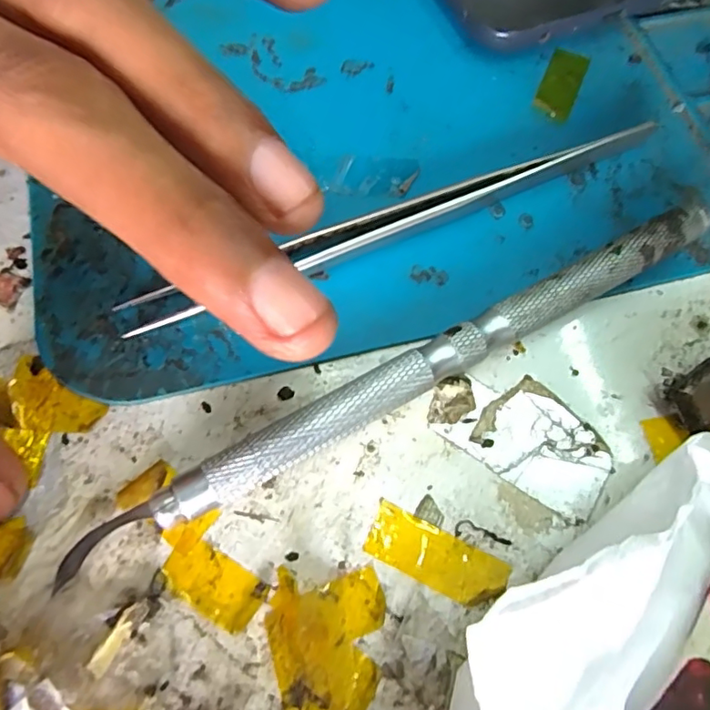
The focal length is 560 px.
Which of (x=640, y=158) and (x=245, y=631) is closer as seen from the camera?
(x=245, y=631)

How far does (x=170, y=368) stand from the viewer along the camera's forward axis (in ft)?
0.372

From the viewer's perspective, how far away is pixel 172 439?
0.360ft

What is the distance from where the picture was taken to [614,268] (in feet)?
0.395

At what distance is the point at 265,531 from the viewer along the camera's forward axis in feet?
0.344

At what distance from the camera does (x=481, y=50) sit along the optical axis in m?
0.154

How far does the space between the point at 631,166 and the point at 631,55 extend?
39 mm

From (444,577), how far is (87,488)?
0.069m

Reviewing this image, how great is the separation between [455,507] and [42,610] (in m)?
0.076

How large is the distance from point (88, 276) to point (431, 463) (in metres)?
0.083

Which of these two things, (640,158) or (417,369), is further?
(640,158)

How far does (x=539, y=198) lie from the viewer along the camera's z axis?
13.6 cm

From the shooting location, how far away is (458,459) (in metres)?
0.113

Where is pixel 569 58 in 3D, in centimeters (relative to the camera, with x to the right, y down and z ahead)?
(5.9, -8.2, 15.6)

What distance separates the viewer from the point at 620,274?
12.1cm

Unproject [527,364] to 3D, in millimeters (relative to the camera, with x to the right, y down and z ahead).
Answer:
(36, 2, 121)

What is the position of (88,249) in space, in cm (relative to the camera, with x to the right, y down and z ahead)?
(-6.0, -2.4, 12.3)

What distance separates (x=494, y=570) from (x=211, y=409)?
62mm

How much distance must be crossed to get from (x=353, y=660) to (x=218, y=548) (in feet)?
0.099

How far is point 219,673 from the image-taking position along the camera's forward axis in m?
0.096
